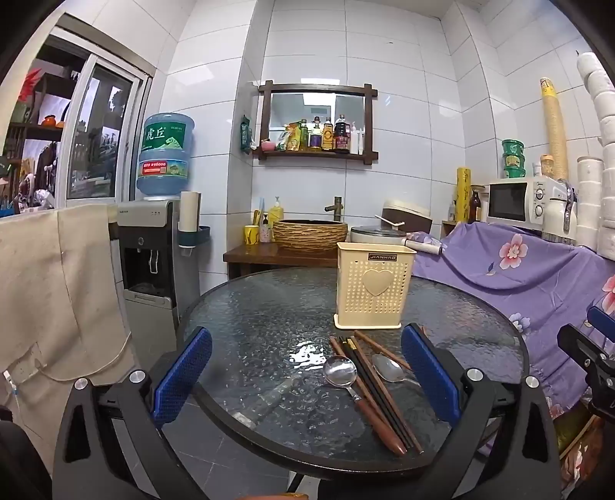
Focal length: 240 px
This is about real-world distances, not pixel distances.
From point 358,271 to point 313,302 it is 19 cm.
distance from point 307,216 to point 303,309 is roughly 102 cm
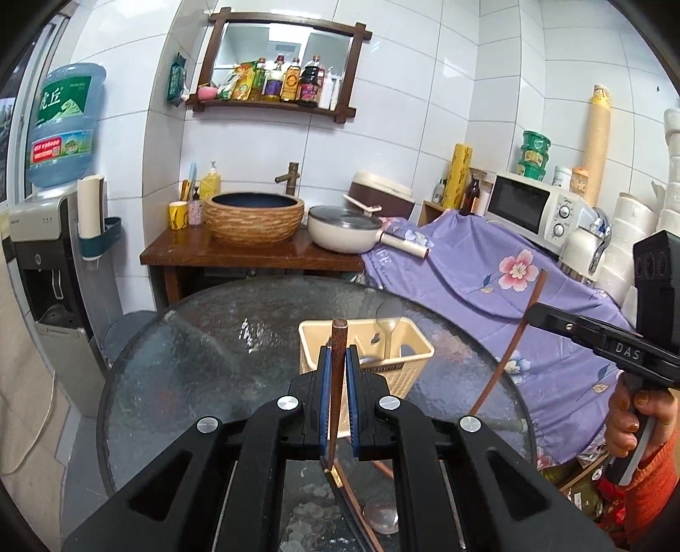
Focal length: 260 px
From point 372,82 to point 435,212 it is 77 cm.
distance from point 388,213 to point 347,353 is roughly 104 cm
